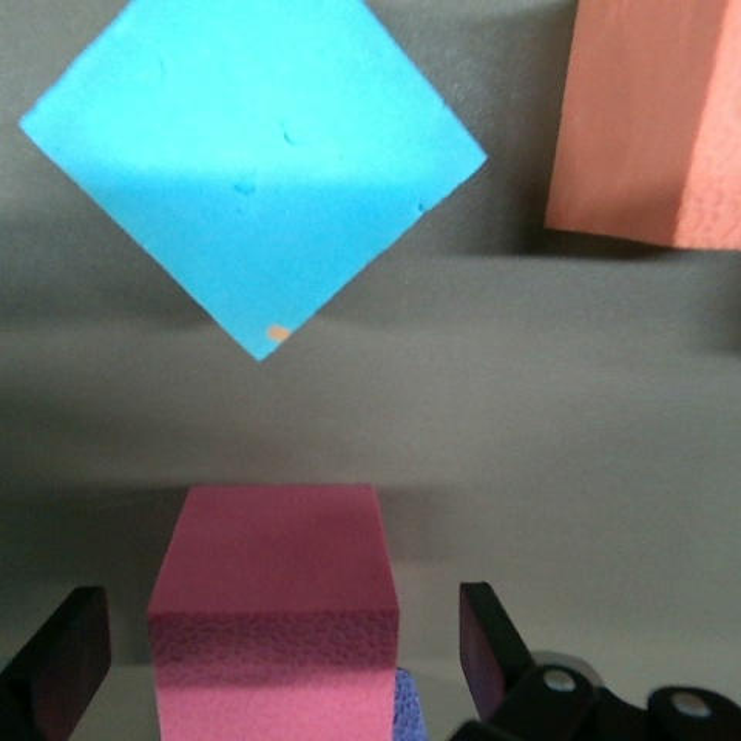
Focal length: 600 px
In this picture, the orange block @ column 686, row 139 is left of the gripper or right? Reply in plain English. To bring the tool in line with the orange block @ column 686, row 139, nudge it right.
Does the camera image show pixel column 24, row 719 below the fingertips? Yes.
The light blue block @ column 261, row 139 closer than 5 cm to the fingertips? no
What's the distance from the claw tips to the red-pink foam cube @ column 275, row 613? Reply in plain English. Measured from the fingertips, the red-pink foam cube @ column 275, row 613 is 0.03 m away.
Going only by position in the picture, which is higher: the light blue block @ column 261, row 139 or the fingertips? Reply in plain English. In the picture, the light blue block @ column 261, row 139 appears higher than the fingertips.
